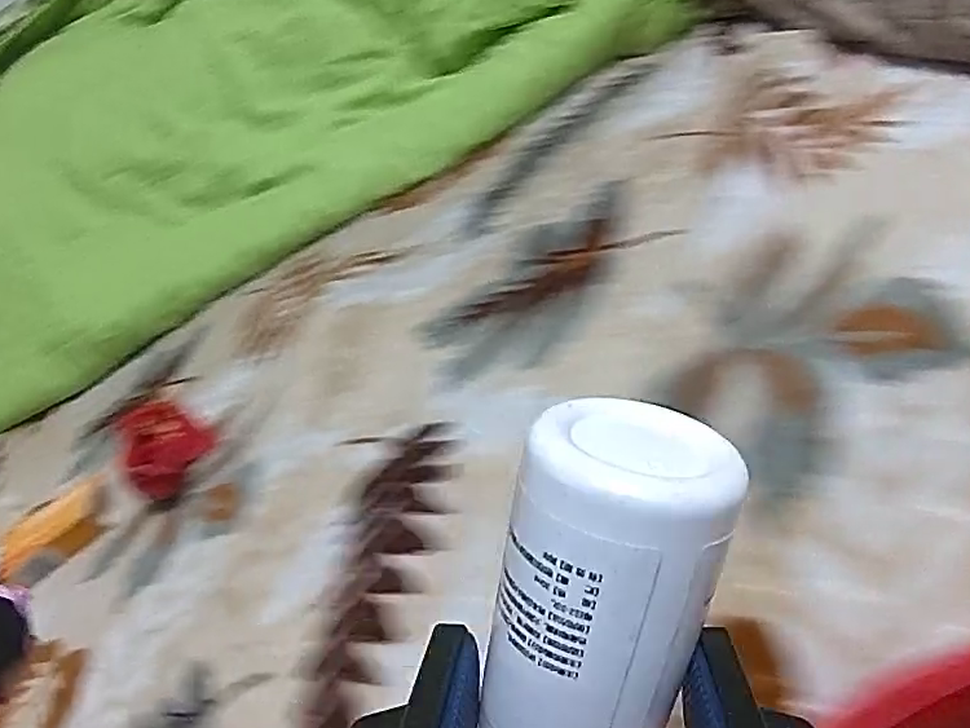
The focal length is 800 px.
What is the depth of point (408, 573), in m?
0.310
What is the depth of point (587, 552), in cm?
10.5
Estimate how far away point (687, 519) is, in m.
0.103
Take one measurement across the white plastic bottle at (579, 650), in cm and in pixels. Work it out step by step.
True span ≈ 2.9 cm
Edge pixels: (490, 621), (680, 684)
Span in the image = √((680 - 490)² + (684 - 621)²) = 200 px
